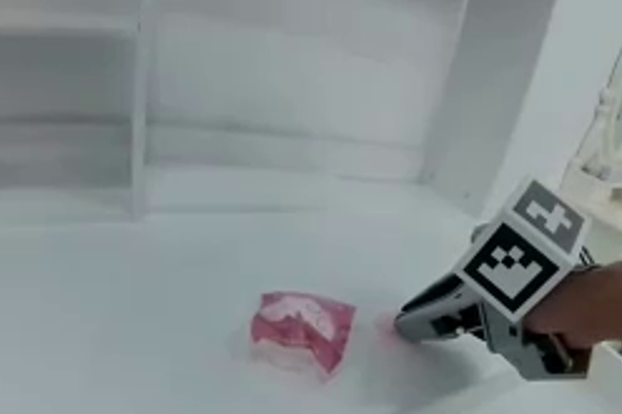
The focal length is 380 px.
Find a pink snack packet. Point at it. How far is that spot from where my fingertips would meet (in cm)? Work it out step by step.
Where the fingertips would meet: at (344, 411), depth ≈ 11.0 cm
Pink snack packet: at (304, 327), depth ≈ 32.8 cm
Forward = object depth - fingertip depth = 32.8 - 11.0 = 21.8 cm
Right of the fingertips ≈ -2.0 cm
Down from the fingertips ≈ 2.6 cm
Distance = √(forward² + right² + down²) = √(21.8² + (-2.0)² + 2.6²) = 22.0 cm
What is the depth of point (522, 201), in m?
0.258
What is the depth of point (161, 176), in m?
0.628
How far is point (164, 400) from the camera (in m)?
0.265
